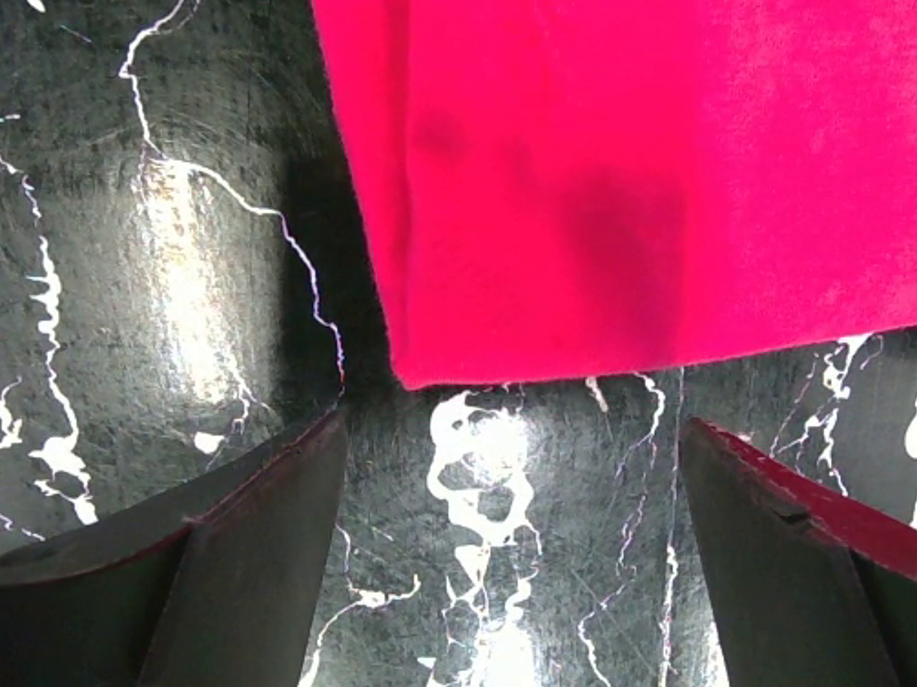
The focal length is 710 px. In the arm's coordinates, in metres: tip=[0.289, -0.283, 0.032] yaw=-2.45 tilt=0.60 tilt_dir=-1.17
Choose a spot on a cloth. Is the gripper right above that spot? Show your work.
Cloth: at (651, 135)
Going straight down, the gripper lands at: (496, 402)
Error right in the picture ≈ 0.030 m
Error up in the picture ≈ 0.062 m
Picture right, in the arm's axes = (cos(yaw), sin(yaw)) = (cos(-2.45), sin(-2.45)) = (-0.770, -0.638)
Picture up, in the arm's axes = (-sin(yaw), cos(yaw)) = (0.638, -0.770)
Move = error right × picture right + error up × picture up = 0.030 × (-0.770, -0.638) + 0.062 × (0.638, -0.770) = (0.016, -0.067) m
Goal = tip + move = (0.289, -0.283) + (0.016, -0.067) = (0.305, -0.350) m
Length of the move = √(0.016² + (-0.067)²) = 0.069 m
Lined up (within 0.02 m)? 0.069 ≥ 0.02, so no
